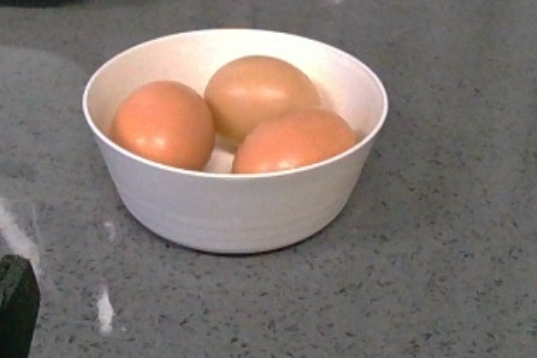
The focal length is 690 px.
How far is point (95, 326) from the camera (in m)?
0.23
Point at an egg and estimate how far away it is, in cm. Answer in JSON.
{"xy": [164, 123], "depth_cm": 26.5}
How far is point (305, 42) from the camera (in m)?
0.31
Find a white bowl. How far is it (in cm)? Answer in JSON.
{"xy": [217, 210], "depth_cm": 23.4}
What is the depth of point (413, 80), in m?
0.39
